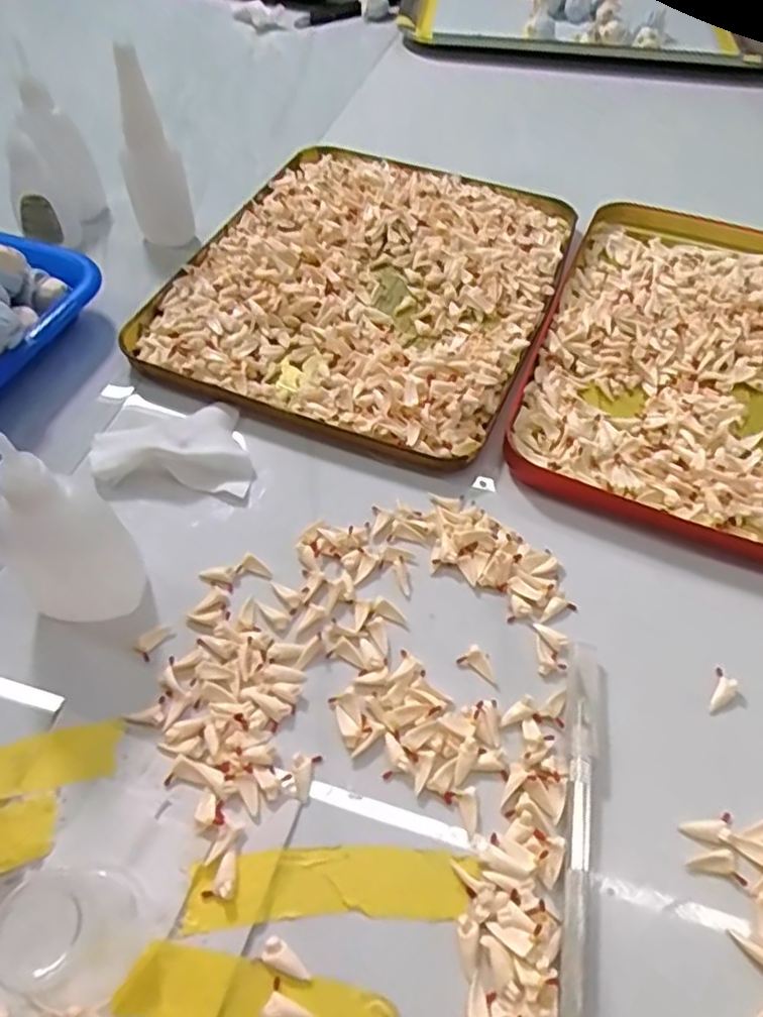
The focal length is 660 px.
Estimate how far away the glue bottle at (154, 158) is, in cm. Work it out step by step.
Endpoints: (114, 43), (176, 248)
Actual span ≈ 12.2 cm
Span in the image = √((176 − 114)² + (248 − 43)²) = 214 px
Distance from the camera = focal length × actual span / span in the image = 660 × 12.2 / 214 = 37.6 cm
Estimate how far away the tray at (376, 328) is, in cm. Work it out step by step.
Endpoints: (131, 316), (490, 435)
Actual span ≈ 21.9 cm
Span in the image = √((490 − 131)² + (435 − 316)²) = 378 px
Distance from the camera = focal length × actual span / span in the image = 660 × 21.9 / 378 = 38.2 cm
